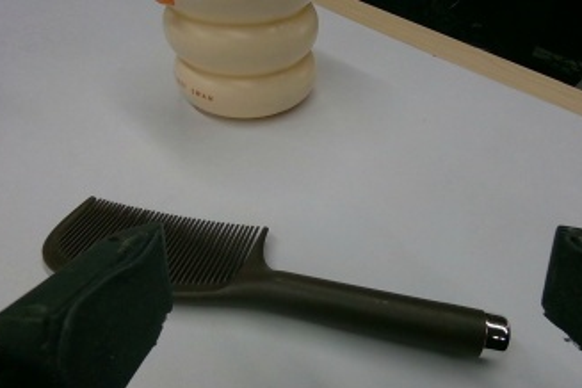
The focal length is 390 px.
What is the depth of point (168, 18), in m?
0.233
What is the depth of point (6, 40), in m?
0.341
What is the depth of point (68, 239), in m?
0.189
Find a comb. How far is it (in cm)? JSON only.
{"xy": [241, 271], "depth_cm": 17.1}
